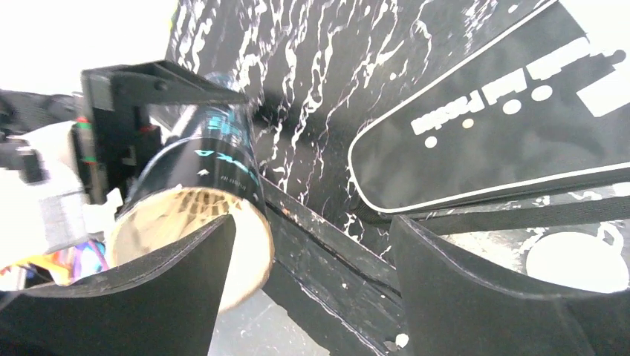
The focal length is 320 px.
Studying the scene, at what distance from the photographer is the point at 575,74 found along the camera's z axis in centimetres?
26.3

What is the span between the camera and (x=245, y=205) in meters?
0.128

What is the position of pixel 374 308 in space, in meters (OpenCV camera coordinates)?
(0.072, 0.154, 0.389)

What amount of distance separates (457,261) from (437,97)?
0.273m

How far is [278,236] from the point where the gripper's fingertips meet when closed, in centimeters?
33.6

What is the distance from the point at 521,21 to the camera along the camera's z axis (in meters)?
0.293

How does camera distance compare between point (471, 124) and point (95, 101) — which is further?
point (471, 124)

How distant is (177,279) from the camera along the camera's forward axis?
0.089 m

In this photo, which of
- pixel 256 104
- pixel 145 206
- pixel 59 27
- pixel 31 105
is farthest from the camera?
pixel 59 27

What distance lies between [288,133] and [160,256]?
37.5 cm

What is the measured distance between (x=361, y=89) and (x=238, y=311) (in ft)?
1.299

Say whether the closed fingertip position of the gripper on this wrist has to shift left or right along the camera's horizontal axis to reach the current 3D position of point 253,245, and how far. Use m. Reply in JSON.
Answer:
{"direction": "left", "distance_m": 0.025}

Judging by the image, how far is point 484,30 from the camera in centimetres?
31.4

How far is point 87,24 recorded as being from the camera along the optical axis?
0.563 metres

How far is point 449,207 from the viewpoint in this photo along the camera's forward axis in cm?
32.9

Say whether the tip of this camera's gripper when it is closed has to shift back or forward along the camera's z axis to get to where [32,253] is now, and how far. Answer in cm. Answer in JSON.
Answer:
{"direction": "forward", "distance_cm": 1.9}

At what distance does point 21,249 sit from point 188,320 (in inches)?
5.31

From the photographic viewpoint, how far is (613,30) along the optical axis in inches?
9.87

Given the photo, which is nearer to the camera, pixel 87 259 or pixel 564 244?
pixel 564 244

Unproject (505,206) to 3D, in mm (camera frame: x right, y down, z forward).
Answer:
(183, 24, 307)

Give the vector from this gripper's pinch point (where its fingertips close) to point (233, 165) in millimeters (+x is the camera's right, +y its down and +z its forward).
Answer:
(-37, -28, 3)

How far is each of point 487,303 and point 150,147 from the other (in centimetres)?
28.4

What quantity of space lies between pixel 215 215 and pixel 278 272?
35.6cm

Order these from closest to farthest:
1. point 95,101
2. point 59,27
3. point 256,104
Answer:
1. point 95,101
2. point 256,104
3. point 59,27

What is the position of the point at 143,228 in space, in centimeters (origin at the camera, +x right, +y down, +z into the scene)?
(-6.5, 1.8, 12.0)

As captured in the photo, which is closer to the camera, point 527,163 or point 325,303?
point 527,163

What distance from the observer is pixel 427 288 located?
0.336ft
